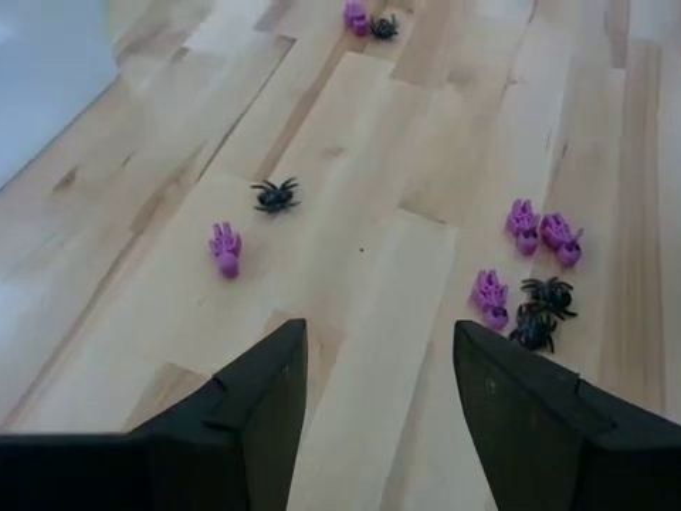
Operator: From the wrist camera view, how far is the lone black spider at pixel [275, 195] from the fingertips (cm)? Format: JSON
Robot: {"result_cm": 20.5}
